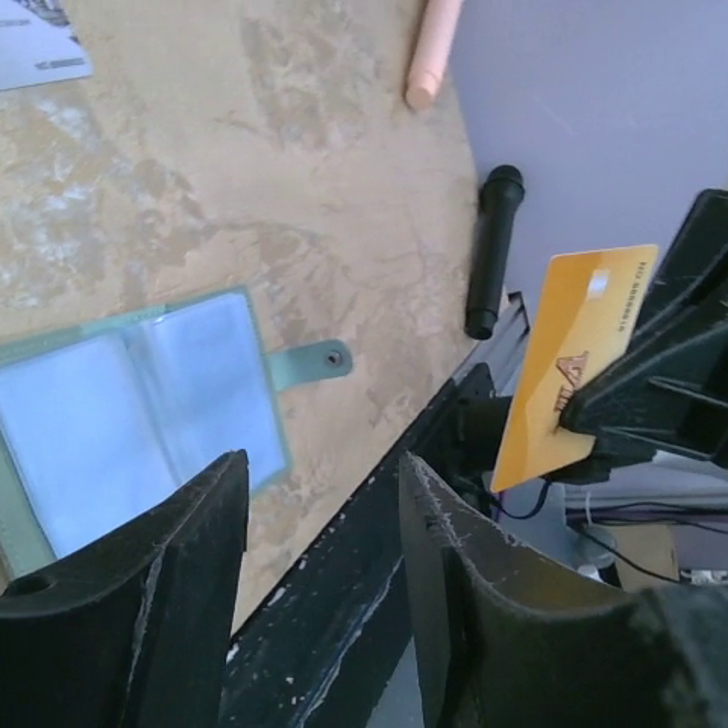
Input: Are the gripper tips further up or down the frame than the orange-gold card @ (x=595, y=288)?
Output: Down.
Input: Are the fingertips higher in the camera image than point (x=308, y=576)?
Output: Yes.
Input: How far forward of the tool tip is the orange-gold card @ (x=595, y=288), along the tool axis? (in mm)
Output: 58 mm.
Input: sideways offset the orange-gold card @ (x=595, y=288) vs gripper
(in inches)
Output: 3.3 in to the right.
